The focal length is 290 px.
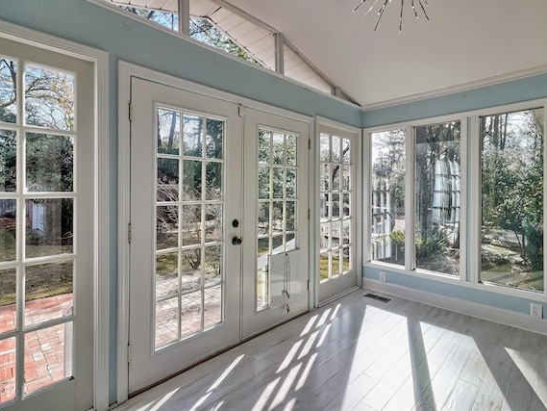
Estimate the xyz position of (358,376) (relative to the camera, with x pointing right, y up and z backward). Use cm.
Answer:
(59, -120, -206)

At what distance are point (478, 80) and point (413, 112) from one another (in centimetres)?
69

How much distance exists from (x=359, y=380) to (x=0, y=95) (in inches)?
105

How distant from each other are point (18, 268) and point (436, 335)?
10.3ft

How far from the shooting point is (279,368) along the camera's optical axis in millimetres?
2149

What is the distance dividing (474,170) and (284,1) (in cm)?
252

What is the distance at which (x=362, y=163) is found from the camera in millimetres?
3935

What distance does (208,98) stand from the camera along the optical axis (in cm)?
223

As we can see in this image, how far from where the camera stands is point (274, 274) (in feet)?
9.16

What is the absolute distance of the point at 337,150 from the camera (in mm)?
3612

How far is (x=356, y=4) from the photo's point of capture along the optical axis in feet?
8.06

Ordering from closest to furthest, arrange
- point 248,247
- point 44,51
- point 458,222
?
point 44,51 < point 248,247 < point 458,222

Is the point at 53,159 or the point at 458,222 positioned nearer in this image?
the point at 53,159

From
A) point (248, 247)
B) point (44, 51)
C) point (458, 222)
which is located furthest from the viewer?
point (458, 222)

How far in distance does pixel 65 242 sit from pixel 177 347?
1.03 metres

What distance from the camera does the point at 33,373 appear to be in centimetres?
156

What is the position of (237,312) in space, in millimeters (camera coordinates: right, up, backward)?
(-300, -899, -2477)

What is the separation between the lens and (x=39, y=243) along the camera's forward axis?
1.59m

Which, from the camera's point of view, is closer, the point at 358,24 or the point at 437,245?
the point at 358,24

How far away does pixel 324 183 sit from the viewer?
3401mm

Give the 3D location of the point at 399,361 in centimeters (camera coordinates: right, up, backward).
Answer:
(97, -119, -225)

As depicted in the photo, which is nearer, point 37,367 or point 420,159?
point 37,367

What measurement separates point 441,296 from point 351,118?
7.76 ft
